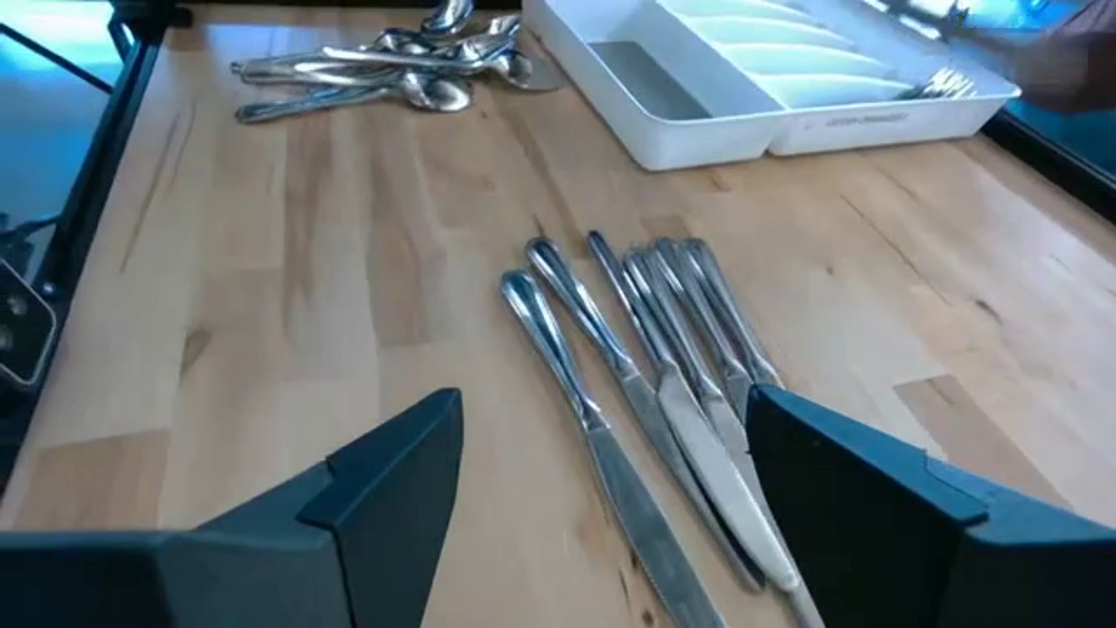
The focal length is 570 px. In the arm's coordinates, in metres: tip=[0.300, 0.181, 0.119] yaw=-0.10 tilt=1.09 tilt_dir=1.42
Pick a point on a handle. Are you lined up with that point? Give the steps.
Handle: at (520, 290)
Going straight down, the gripper lands at: (548, 605)
Gap right in the image: about -0.019 m
Gap up in the image: about 0.161 m
Image right, in the arm's axes = (cos(yaw), sin(yaw)) = (cos(-0.10), sin(-0.10)) = (0.995, -0.100)
Image up, in the arm's axes = (-sin(yaw), cos(yaw)) = (0.100, 0.995)
Move = gap right * image right + gap up * image up = -0.019 * (0.995, -0.100) + 0.161 * (0.100, 0.995) = (-0.003, 0.162) m
Goal = tip + move = (0.300, 0.181) + (-0.003, 0.162) = (0.297, 0.343) m
Length of the move = sqrt((-0.003)^2 + 0.162^2) = 0.162 m
Lined up (within 0.02 m)? 0.162 >= 0.02, so no
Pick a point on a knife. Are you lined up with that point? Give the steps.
Knife: at (672, 576)
Going straight down, the gripper lands at: (548, 605)
Gap right in the image: about 0.049 m
Gap up in the image: about 0.013 m
Image right, in the arm's axes = (cos(yaw), sin(yaw)) = (cos(-0.10), sin(-0.10)) = (0.995, -0.100)
Image up, in the arm's axes = (-sin(yaw), cos(yaw)) = (0.100, 0.995)
Move = gap right * image right + gap up * image up = 0.049 * (0.995, -0.100) + 0.013 * (0.100, 0.995) = (0.050, 0.008) m
Goal = tip + move = (0.300, 0.181) + (0.050, 0.008) = (0.350, 0.189) m
Length of the move = sqrt(0.050^2 + 0.008^2) = 0.051 m
Lined up (within 0.02 m)? 0.051 >= 0.02, so no
